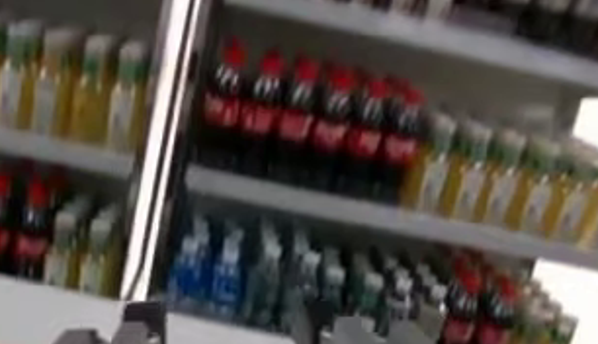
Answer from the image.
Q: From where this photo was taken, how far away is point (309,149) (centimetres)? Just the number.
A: 127.5
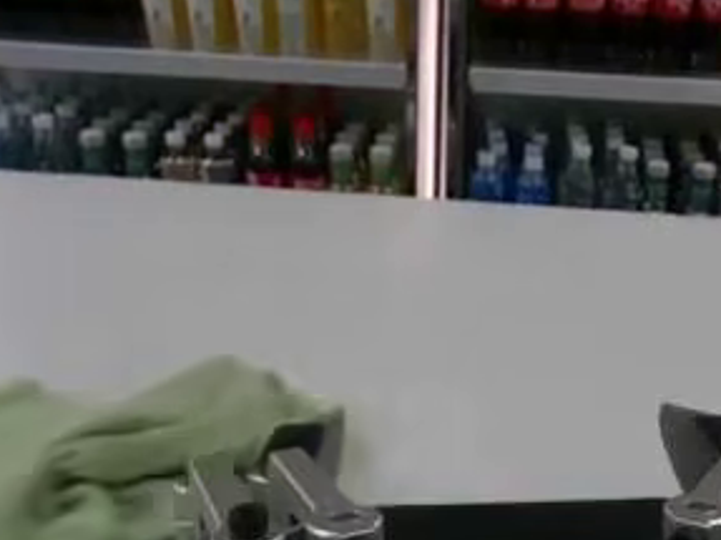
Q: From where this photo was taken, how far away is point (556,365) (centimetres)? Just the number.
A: 41.2
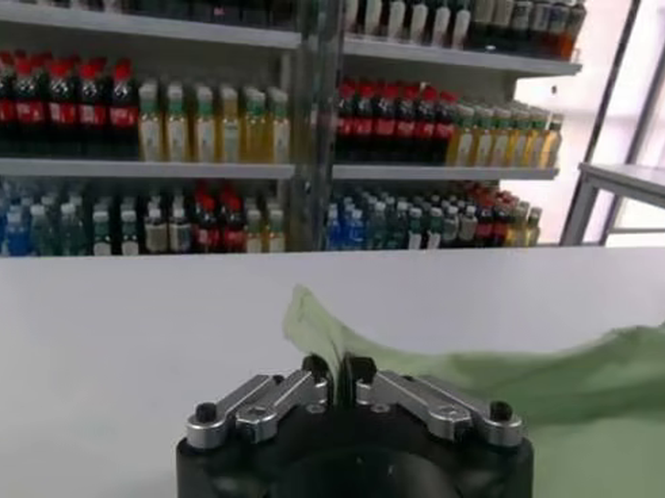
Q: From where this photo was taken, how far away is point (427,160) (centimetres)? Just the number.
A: 149.6
